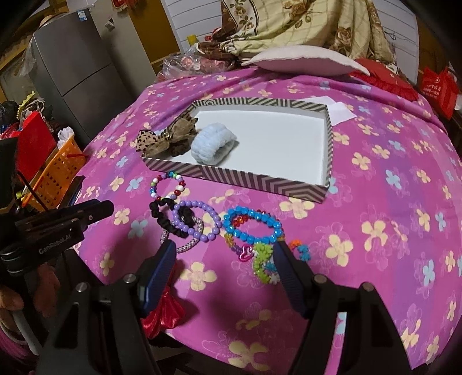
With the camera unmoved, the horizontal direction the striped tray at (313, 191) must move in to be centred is left.
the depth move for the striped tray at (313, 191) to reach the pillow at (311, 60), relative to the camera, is farther
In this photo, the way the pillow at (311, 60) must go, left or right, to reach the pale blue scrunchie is left.
